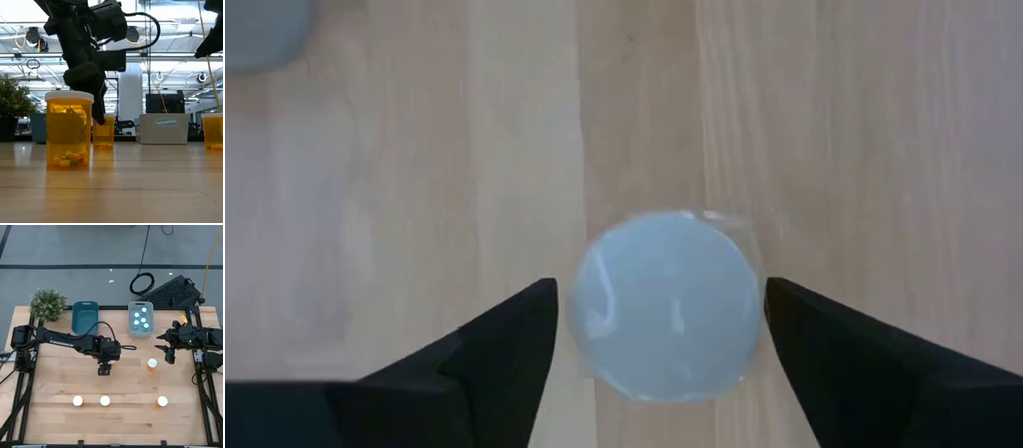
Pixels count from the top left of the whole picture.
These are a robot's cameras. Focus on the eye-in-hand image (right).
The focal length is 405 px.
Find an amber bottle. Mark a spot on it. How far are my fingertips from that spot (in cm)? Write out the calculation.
Where the fingertips would meet: pixel (665, 299), depth: about 11.0 cm
Amber bottle: pixel (664, 305), depth: about 9.1 cm
Forward = object depth - fingertip depth = 9.1 - 11.0 = -1.9 cm
Right of the fingertips: about -0.2 cm
Down from the fingertips: about -0.2 cm
Distance = sqrt(forward^2 + right^2 + down^2) = sqrt((-1.9)^2 + (-0.2)^2 + (-0.2)^2) = 1.9 cm
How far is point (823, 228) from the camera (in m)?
0.151
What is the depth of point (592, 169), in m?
0.162
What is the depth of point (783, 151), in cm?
15.3
